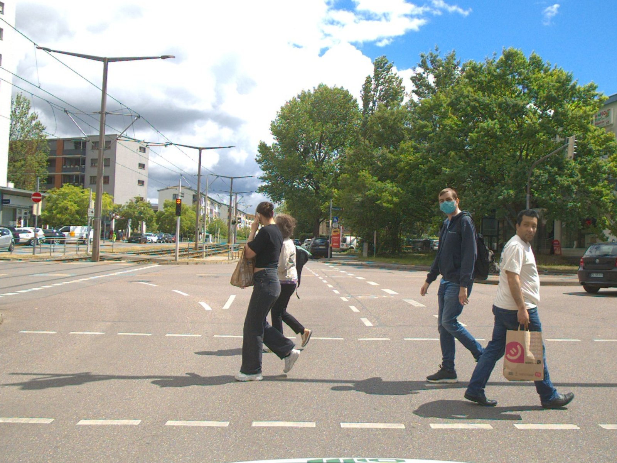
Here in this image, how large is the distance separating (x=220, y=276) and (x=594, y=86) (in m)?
24.8

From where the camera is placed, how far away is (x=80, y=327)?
9.61m

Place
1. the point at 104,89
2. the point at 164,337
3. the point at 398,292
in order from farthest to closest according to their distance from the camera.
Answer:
the point at 104,89 → the point at 398,292 → the point at 164,337

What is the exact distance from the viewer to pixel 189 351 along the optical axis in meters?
7.91

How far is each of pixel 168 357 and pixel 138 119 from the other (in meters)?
25.4

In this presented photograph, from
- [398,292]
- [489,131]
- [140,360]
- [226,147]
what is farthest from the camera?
[226,147]

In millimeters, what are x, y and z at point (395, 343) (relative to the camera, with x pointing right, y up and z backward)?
(1208, -1481, -8581)

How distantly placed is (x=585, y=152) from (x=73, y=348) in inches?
1271

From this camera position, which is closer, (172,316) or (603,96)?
(172,316)

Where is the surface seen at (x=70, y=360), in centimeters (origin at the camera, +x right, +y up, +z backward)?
(-279, -143, -737)

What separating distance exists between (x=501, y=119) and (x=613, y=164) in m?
6.60

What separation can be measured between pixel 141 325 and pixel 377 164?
124ft

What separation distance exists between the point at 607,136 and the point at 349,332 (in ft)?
105

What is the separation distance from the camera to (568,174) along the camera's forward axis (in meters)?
32.3

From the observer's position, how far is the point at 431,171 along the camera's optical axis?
1581 inches

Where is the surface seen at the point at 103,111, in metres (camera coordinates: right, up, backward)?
(-10.06, 5.61, -30.85)

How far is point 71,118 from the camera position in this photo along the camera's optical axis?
3083 cm

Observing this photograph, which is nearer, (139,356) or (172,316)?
(139,356)

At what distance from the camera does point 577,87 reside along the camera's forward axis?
3281 cm

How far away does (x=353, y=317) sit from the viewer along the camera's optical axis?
11261 millimetres

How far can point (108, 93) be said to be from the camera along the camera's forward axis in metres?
31.0

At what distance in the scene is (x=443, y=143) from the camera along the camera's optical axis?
3604 centimetres
